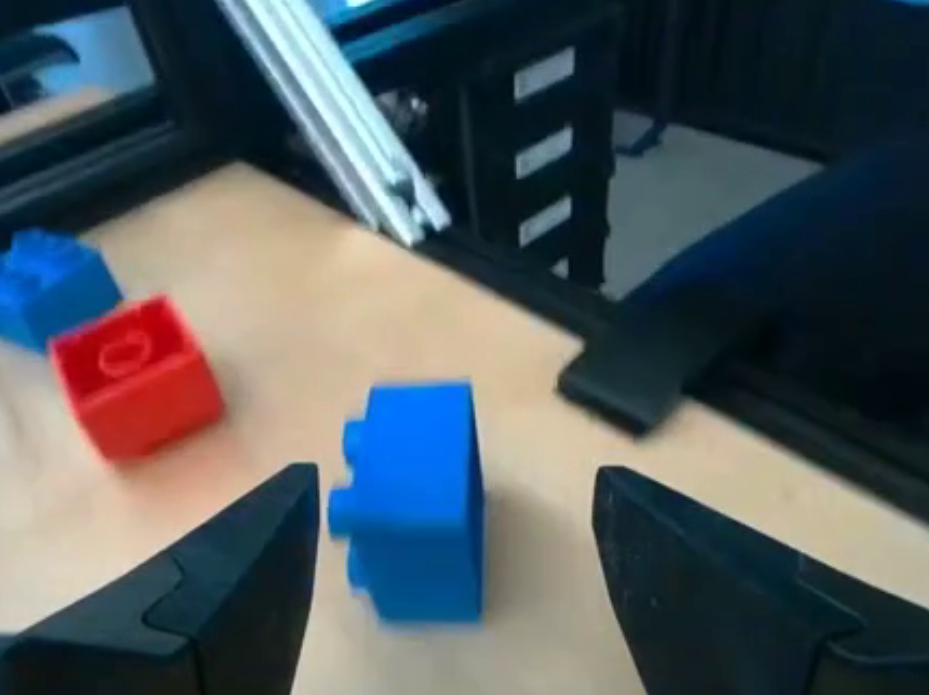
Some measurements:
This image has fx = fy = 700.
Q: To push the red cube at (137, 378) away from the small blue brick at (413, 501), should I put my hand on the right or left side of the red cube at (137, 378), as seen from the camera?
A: Right.
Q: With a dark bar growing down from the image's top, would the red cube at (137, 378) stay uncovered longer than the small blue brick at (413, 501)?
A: No.
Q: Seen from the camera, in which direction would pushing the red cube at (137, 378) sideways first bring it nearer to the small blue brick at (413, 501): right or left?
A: Right.
